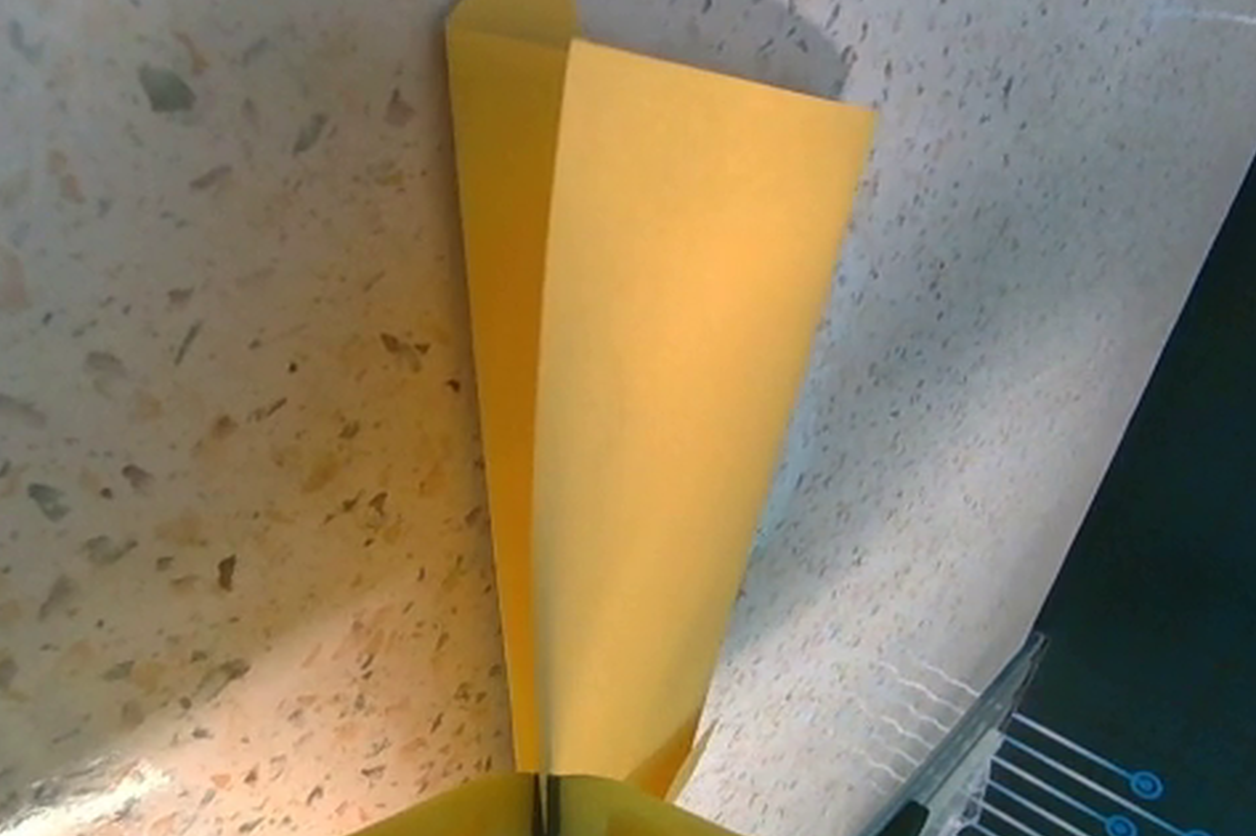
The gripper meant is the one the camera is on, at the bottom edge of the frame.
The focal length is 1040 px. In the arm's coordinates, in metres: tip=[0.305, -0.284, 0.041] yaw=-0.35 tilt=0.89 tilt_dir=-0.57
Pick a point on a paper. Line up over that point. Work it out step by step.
Paper: pixel (654, 205)
Spot straight below the gripper: (326, 662)
Gap right in the picture ~ 0.050 m
Gap up in the picture ~ 0.036 m
Picture right, in the arm's axes = (cos(yaw), sin(yaw)) = (cos(-0.35), sin(-0.35)) = (0.939, -0.343)
Picture up, in the arm's axes = (-sin(yaw), cos(yaw)) = (0.343, 0.939)
Move = gap right * picture right + gap up * picture up = 0.050 * (0.939, -0.343) + 0.036 * (0.343, 0.939) = (0.059, 0.017) m
New position = tip + move = (0.305, -0.284) + (0.059, 0.017) = (0.364, -0.267) m
Distance to move = sqrt(0.059**2 + 0.017**2) = 0.061 m
Lined up before moving (within 0.02 m)? 0.061 >= 0.02, so no
